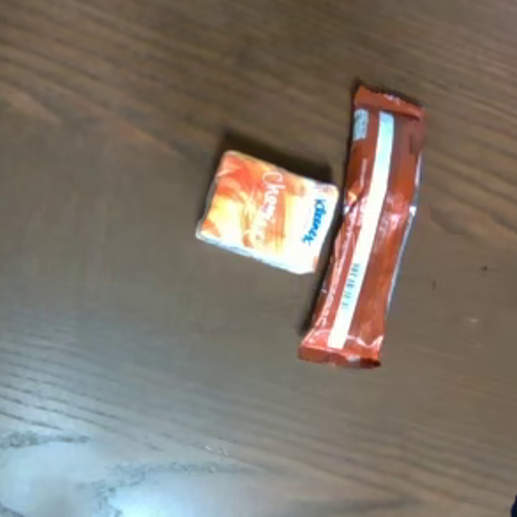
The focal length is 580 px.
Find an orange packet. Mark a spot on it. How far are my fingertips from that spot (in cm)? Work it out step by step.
Where the fingertips would meet: at (231, 502), depth ~ 9.5 cm
Orange packet: at (344, 336), depth ~ 34.9 cm
Ahead = object depth - fingertip depth = 34.9 - 9.5 = 25.4 cm
Right of the fingertips ~ 6.6 cm
Down from the fingertips ~ -1.2 cm
Straight-line distance = sqrt(ahead**2 + right**2 + down**2) = sqrt(25.4**2 + 6.6**2 + (-1.2)**2) = 26.3 cm
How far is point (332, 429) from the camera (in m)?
0.379
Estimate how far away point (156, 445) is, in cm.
36.4
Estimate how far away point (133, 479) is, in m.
0.363
